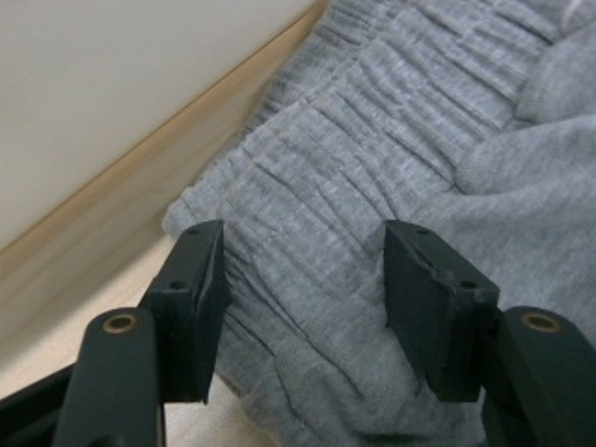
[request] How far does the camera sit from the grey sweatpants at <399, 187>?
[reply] Approx. 116 mm
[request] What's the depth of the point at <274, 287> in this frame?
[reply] Approx. 105 mm
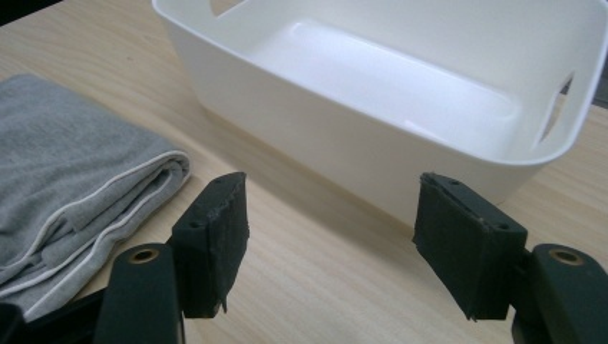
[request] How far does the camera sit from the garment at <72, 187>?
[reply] Approx. 207 mm
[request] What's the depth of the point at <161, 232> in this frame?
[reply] Approx. 219 mm
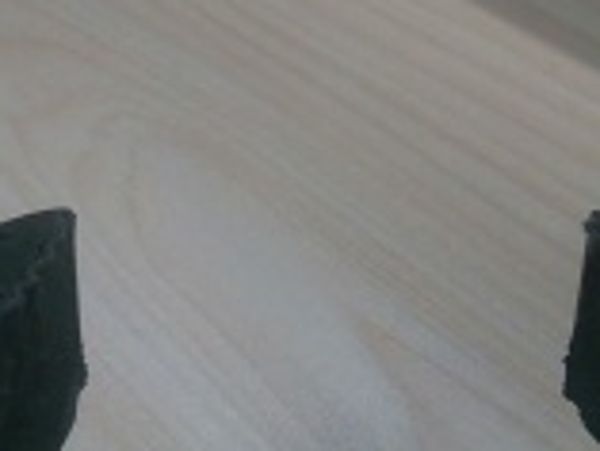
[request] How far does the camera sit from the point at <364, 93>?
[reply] Approx. 206 mm
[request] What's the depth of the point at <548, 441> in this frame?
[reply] Approx. 155 mm
